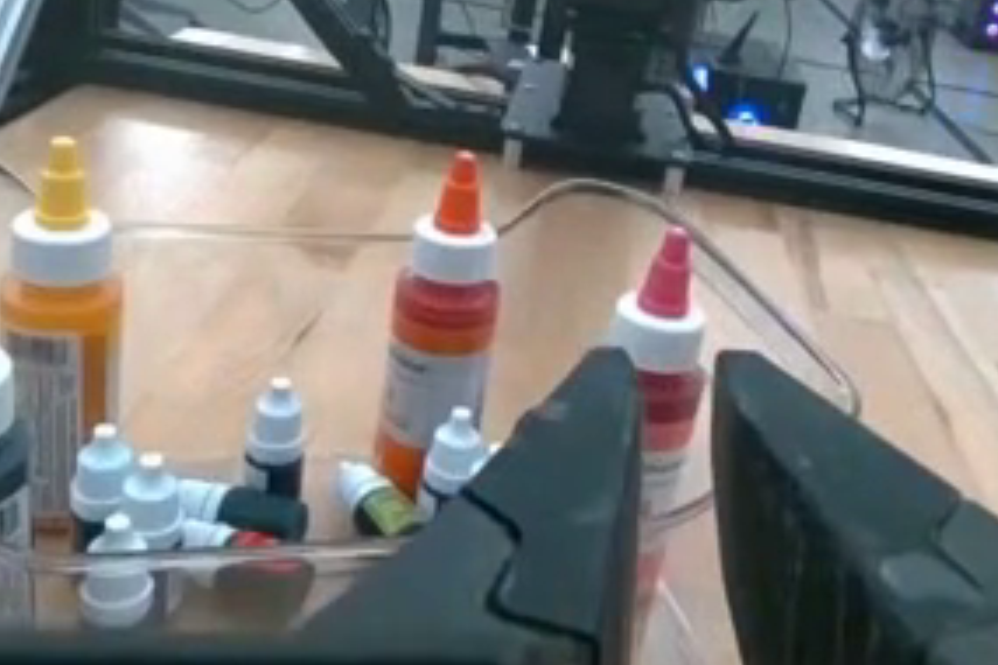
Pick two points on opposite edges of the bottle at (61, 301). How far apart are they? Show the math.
Physical size ≈ 11.8 cm
Endpoints: (61, 138), (61, 530)
Size in pixels = 530 - 138 = 392 px
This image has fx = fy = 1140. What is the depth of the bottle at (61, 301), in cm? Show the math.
Distance = focal length * physical size / size in pixels = 1140 * 11.8 / 392 = 34.3 cm
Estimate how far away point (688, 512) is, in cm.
39.8
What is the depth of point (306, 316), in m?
0.508
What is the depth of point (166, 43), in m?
0.795
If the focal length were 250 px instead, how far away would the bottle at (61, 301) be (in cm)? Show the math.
Distance = focal length * physical size / size in pixels = 250 * 11.8 / 392 = 7.5 cm
